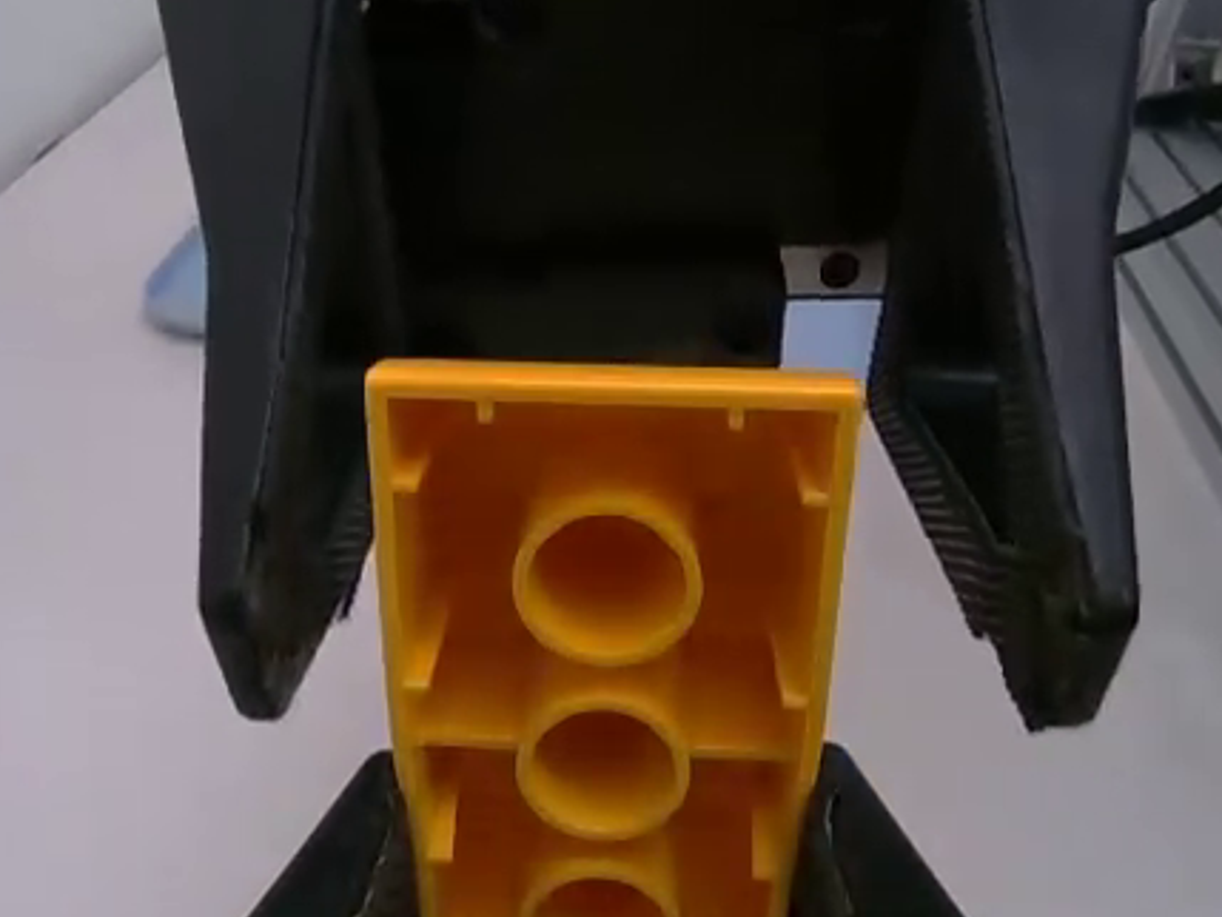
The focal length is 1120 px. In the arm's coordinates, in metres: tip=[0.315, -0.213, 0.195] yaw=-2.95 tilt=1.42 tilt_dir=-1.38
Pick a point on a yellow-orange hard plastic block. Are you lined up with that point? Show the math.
Yellow-orange hard plastic block: pixel (613, 542)
Going straight down, the gripper lands at: (577, 815)
Offset right in the image ≈ 0.003 m
Offset up in the image ≈ 0.006 m
Image right, in the arm's axes = (cos(yaw), sin(yaw)) = (cos(-2.95), sin(-2.95)) = (-0.982, -0.190)
Image up, in the arm's axes = (-sin(yaw), cos(yaw)) = (0.190, -0.982)
Move = offset right × image right + offset up × image up = 0.003 × (-0.982, -0.190) + 0.006 × (0.190, -0.982) = (-0.002, -0.006) m
New position = tip + move = (0.315, -0.213) + (-0.002, -0.006) = (0.313, -0.219) m
Distance to move = √((-0.002)² + (-0.006)²) = 0.006 m
Lined up (within 0.02 m)? 0.006 < 0.02, so yes
